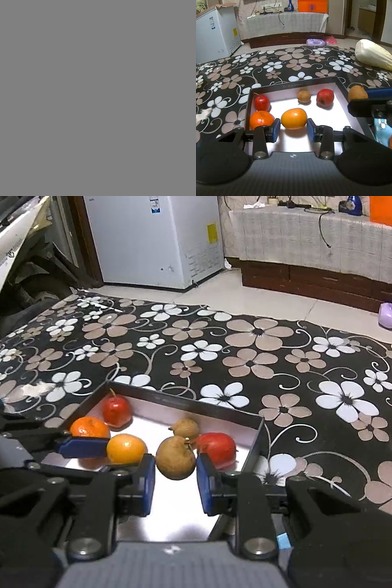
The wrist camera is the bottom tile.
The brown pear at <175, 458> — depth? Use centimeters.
roughly 14.2 cm

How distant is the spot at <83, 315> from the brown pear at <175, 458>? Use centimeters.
roughly 53.3 cm

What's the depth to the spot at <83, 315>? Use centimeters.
roughly 58.3 cm

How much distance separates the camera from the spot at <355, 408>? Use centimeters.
roughly 29.5 cm

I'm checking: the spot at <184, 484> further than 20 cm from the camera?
yes

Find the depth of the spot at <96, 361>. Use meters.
roughly 0.430 m

